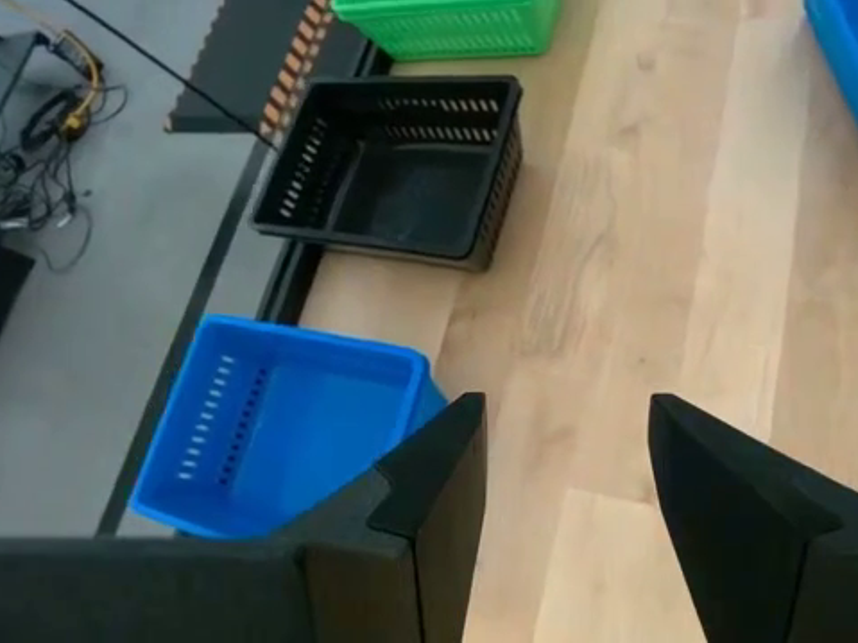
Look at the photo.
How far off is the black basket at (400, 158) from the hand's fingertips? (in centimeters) 33.6 centimeters
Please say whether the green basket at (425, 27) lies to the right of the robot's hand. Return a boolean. False
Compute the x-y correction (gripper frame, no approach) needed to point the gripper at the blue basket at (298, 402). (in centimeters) 14.7 centimeters to the left, then 11.3 centimeters down
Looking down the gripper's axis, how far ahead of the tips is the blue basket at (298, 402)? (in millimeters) 228 millimeters
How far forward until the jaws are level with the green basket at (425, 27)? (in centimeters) 34.0 centimeters
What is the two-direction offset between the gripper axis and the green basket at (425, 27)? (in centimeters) 7.2 centimeters to the left, then 11.2 centimeters up
